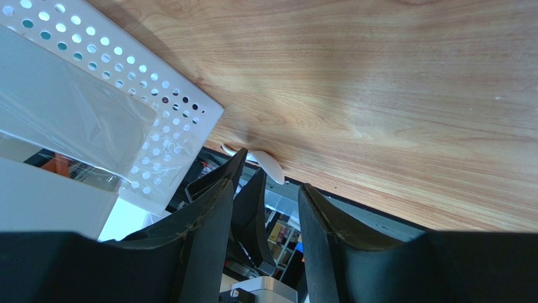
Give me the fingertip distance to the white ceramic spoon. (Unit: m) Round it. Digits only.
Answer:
0.16
